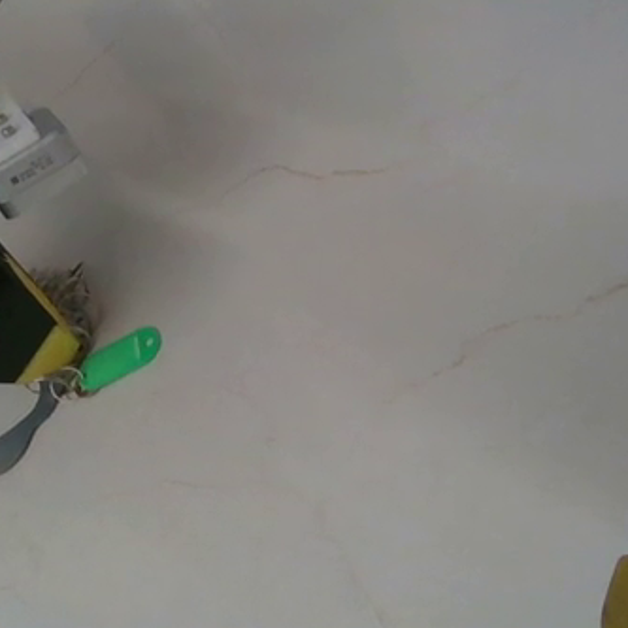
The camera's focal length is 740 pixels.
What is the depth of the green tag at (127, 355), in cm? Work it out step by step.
Physical span ≈ 4.7 cm
Edge pixels: (81, 378), (161, 339)
Span in the image = √((161 - 81)² + (378 - 339)²) = 89 px
Distance from the camera = focal length × physical span / span in the image = 740 × 4.7 / 89 = 39.1 cm
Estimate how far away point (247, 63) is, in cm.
43.5
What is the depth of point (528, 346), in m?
0.27
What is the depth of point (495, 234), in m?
0.30
